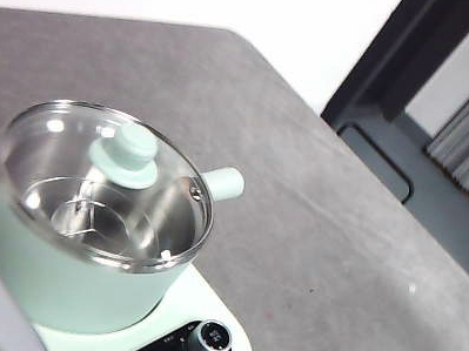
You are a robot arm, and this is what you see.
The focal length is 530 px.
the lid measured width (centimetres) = 10.6
